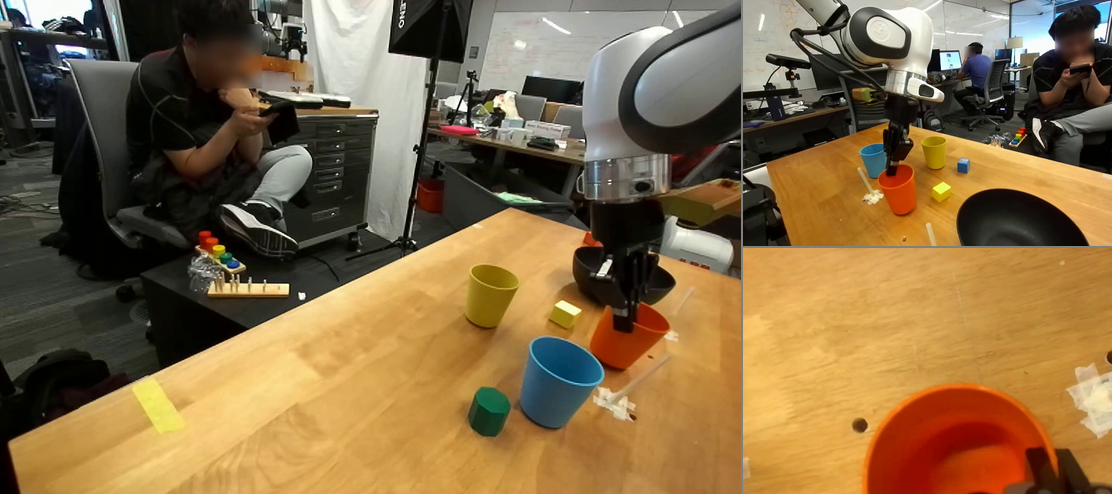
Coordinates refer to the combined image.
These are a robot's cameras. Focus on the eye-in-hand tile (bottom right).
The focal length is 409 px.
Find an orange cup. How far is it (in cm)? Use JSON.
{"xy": [945, 449], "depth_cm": 21.5}
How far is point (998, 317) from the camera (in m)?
0.248
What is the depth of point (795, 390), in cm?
25.6
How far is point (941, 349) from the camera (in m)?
0.251
